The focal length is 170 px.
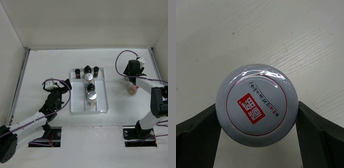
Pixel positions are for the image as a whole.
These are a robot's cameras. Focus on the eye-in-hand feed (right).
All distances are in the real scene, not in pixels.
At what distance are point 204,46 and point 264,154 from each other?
0.530 feet

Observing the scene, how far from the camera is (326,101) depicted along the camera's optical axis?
214mm

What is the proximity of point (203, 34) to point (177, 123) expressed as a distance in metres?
0.12

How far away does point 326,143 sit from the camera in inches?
2.89

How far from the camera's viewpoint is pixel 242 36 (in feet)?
0.76

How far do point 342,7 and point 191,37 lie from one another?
0.20 meters

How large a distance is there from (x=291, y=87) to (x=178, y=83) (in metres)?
0.17

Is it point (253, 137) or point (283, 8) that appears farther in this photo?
point (283, 8)

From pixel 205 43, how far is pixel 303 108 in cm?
16.9

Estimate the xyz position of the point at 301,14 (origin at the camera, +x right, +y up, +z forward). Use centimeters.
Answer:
(5.4, 9.2, 22.6)

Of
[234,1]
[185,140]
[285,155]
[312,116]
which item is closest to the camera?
[185,140]

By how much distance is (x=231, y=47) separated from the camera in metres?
0.23

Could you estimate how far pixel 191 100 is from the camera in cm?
23.0

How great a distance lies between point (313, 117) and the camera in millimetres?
104

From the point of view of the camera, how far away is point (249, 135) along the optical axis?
4.68 inches

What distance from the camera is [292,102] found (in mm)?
122

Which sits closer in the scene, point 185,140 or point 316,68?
point 185,140

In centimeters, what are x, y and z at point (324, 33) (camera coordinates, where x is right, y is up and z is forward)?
(8.3, 6.5, 22.1)

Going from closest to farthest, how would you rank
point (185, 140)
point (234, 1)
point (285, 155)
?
point (185, 140), point (285, 155), point (234, 1)

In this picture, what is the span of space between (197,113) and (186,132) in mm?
152

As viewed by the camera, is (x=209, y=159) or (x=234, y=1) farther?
(x=234, y=1)

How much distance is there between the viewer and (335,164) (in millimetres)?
64

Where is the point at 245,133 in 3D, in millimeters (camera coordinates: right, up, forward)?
(-10, -34, 119)
